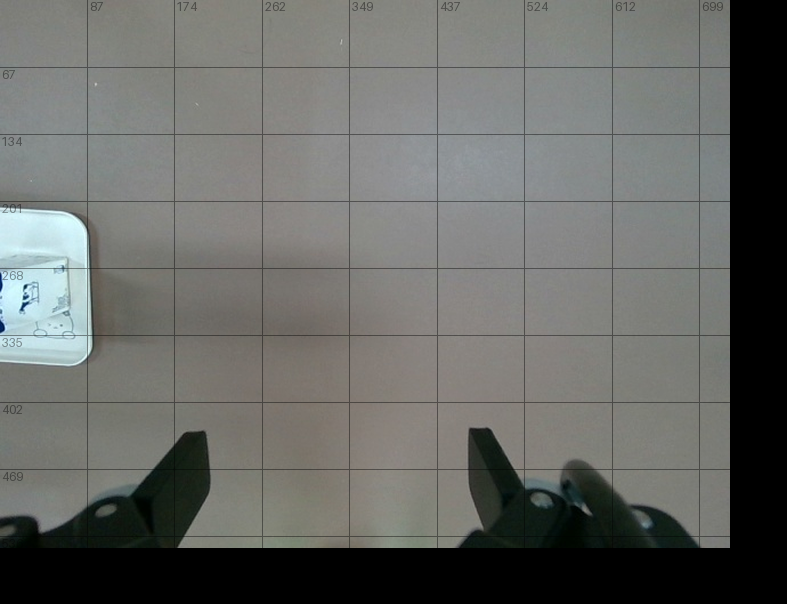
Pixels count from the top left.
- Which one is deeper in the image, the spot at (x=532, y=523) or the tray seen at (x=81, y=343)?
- The tray seen at (x=81, y=343) is further.
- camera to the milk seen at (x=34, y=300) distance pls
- 21.8 in from the camera.
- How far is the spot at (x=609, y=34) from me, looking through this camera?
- I'd say 21.6 in.
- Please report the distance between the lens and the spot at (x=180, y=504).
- About 5.0 in from the camera.
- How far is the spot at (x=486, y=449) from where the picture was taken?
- Estimated at 5.2 in.
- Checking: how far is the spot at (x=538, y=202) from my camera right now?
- It's roughly 23.0 in from the lens.
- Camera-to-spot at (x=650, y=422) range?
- Roughly 24.8 in.
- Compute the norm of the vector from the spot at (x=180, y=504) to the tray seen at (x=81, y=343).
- Best guess: 24.3 in.
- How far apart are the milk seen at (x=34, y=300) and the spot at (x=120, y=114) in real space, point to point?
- Estimated: 10.4 in.
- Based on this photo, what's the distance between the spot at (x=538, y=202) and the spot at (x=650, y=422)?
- I'd say 14.2 in.
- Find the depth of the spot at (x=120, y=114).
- Its depth is about 22.8 in.
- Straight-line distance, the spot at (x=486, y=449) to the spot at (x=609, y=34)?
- I'd say 24.0 in.
